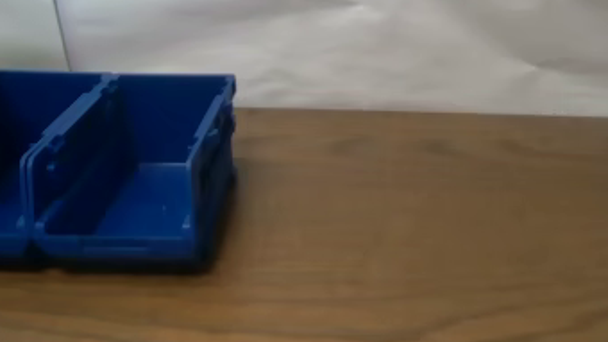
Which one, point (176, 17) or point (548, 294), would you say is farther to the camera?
point (176, 17)

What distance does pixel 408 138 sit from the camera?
0.562 metres

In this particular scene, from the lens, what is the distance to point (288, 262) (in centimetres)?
39.7

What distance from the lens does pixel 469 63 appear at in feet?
1.870

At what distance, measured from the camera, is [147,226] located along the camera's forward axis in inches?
16.92

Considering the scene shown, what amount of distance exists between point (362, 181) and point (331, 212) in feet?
0.178

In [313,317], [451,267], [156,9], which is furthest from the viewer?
[156,9]

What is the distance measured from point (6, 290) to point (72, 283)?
3.9cm

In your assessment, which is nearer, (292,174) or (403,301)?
(403,301)

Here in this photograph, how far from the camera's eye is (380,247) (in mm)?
409

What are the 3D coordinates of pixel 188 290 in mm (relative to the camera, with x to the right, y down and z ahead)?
(-71, 75, 373)

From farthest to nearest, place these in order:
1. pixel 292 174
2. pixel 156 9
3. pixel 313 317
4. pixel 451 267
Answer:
pixel 156 9 → pixel 292 174 → pixel 451 267 → pixel 313 317

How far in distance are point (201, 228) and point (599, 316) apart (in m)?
0.255

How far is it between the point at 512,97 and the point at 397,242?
0.844 ft

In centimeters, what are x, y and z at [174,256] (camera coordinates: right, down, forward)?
(-7.8, 5.3, 36.6)

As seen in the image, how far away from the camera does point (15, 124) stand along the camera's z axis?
0.497 m

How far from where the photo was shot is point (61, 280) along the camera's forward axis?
38.3 cm

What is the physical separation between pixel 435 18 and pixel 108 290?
1.224 feet

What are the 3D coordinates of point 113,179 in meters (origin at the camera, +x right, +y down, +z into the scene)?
(-0.143, 0.007, 0.462)

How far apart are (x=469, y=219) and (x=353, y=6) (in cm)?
23.5

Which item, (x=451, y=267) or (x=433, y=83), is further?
(x=433, y=83)

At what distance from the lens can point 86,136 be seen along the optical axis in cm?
41.6

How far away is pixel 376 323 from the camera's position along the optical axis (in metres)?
0.345
